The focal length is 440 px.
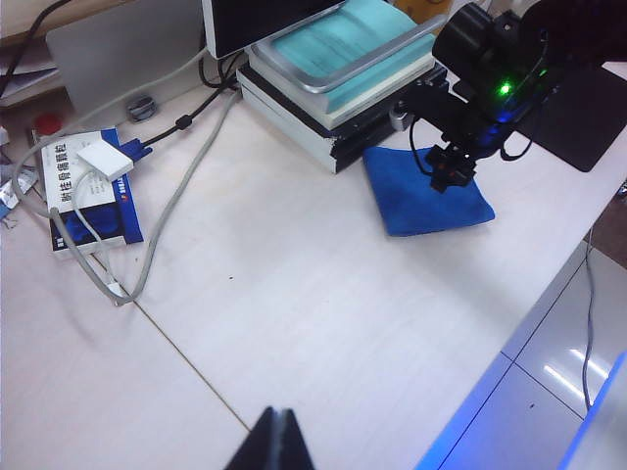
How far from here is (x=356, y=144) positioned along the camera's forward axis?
0.664 m

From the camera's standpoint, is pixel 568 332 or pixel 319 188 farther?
pixel 568 332

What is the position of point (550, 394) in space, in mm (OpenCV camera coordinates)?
(687, 476, 1346)

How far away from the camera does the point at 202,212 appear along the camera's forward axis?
1.965ft

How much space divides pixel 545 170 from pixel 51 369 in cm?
73.5

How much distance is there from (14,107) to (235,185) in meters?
0.340

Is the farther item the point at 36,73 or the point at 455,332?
the point at 36,73

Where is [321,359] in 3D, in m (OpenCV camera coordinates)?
(0.000, 0.140, 0.505)

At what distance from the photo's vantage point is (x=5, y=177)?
1.904 feet

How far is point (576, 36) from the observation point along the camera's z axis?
36.4 cm

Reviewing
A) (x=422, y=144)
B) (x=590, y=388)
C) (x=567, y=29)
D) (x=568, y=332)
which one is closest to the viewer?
(x=567, y=29)

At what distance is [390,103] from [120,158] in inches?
15.82

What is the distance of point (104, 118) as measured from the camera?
0.642m

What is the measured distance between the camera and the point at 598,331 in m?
1.485

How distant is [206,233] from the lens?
0.581 meters

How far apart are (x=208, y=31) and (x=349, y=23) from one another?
1.018 feet

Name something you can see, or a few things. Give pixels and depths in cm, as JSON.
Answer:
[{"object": "books", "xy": [390, 70], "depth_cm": 68.6}]

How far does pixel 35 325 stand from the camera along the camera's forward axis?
0.490 meters
